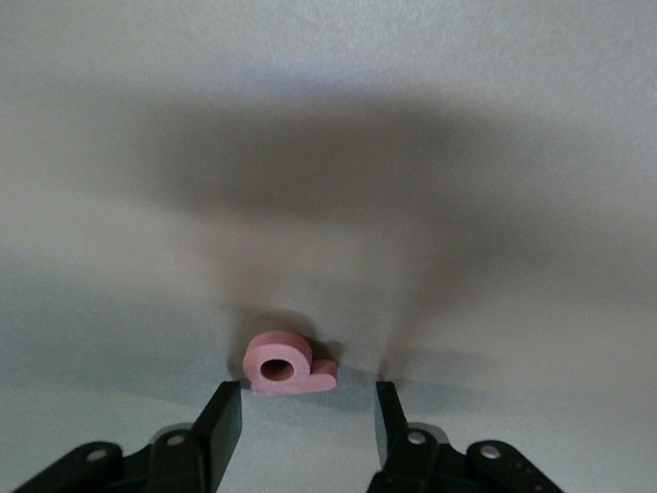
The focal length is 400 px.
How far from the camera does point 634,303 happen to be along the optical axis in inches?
5.47

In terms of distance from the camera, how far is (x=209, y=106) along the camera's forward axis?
0.112m

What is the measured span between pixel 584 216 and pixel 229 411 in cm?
13.6

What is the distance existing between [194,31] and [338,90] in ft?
0.134

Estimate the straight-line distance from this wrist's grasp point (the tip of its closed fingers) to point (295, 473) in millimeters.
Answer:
42

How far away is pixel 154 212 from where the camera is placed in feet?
0.413

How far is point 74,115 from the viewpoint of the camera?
11.4 centimetres

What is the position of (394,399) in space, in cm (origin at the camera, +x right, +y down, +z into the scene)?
(2.2, 5.2, 14.1)

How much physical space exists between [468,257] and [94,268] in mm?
126

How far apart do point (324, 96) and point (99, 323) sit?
11.4cm

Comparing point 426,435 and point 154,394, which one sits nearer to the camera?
point 426,435

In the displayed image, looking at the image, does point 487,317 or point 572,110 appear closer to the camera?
point 572,110

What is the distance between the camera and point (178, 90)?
11.0cm

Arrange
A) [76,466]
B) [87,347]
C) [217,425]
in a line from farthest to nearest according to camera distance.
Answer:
1. [87,347]
2. [217,425]
3. [76,466]

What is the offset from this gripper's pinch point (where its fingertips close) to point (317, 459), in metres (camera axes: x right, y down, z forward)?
(0.004, 0.030, 0.011)

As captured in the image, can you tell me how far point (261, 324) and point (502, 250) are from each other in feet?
0.285

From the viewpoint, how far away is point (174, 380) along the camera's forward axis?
0.510ft

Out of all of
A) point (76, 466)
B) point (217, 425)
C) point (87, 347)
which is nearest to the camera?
point (76, 466)

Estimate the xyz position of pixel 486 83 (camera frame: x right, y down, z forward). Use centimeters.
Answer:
(4.2, -4.6, 10.9)

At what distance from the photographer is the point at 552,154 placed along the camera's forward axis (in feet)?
0.383

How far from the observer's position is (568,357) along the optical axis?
150mm

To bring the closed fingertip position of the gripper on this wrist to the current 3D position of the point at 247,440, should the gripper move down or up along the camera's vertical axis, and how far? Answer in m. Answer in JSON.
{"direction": "down", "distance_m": 0.019}

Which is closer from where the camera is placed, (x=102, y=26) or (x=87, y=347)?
(x=102, y=26)

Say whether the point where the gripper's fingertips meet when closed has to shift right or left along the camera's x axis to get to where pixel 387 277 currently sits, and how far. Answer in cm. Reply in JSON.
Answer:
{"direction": "right", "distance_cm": 2.9}

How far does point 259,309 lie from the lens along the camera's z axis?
0.463 ft

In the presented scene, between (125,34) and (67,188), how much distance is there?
0.166 feet

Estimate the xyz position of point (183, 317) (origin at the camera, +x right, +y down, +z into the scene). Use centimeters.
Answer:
(-5.4, 2.4, 14.3)
